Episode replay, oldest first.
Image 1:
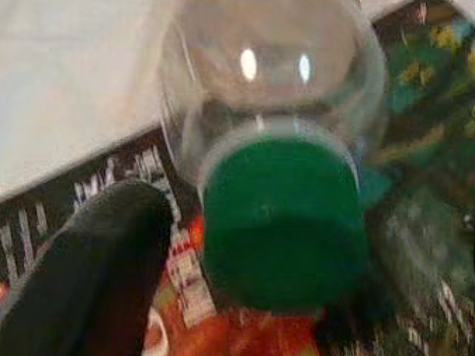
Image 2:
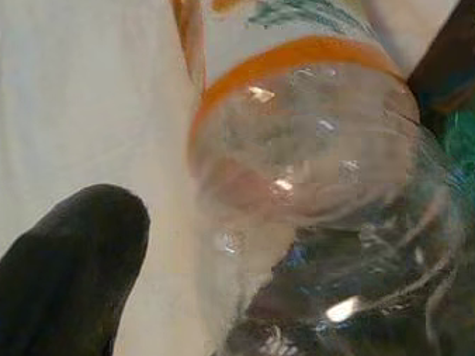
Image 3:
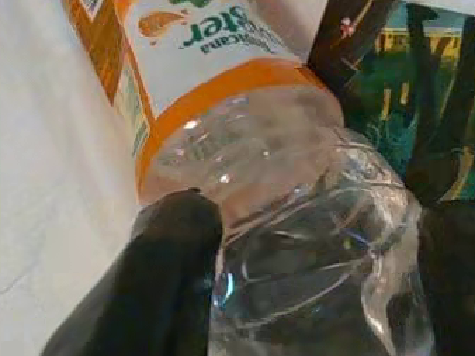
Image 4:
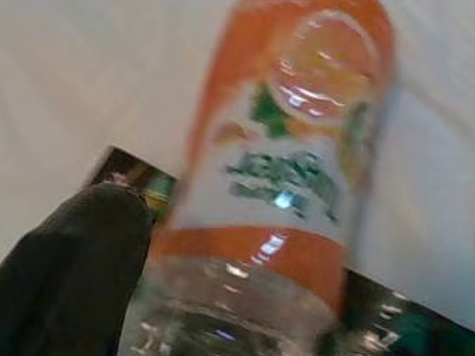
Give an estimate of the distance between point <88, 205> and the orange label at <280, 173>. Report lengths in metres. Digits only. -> 0.070
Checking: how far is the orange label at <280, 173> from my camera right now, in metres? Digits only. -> 0.151
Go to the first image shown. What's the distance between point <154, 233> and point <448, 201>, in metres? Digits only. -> 0.106
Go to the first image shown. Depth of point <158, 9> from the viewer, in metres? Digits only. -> 0.269
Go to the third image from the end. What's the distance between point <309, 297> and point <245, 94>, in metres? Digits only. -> 0.047
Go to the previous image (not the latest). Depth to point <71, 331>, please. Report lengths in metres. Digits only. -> 0.069
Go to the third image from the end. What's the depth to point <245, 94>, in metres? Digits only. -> 0.126
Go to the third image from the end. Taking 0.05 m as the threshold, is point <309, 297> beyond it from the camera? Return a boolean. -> True
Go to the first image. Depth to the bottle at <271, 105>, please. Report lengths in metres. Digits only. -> 0.110
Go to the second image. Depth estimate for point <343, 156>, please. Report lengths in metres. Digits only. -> 0.110
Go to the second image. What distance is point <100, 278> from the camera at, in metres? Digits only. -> 0.080
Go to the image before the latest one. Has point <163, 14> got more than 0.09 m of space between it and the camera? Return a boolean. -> True
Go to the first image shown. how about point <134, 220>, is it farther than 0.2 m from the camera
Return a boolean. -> False
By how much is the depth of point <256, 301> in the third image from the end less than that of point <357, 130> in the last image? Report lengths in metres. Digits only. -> 0.053
